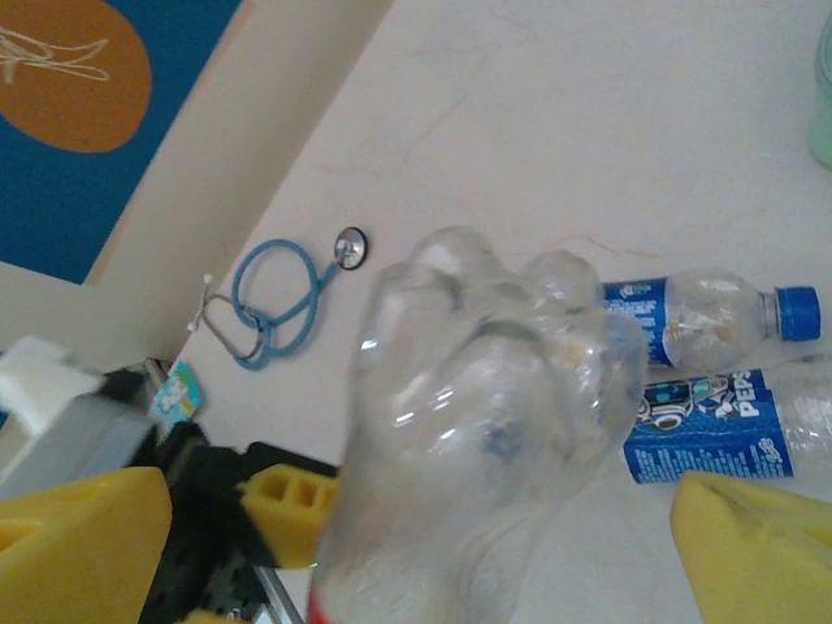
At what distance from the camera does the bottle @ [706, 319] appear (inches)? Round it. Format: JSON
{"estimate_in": 11}
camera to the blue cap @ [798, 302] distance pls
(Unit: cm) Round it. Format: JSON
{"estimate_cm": 27}
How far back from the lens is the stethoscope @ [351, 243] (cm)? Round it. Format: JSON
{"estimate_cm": 54}
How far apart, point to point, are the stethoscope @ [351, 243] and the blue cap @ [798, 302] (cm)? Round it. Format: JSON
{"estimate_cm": 39}
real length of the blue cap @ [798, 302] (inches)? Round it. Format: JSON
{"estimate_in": 1}
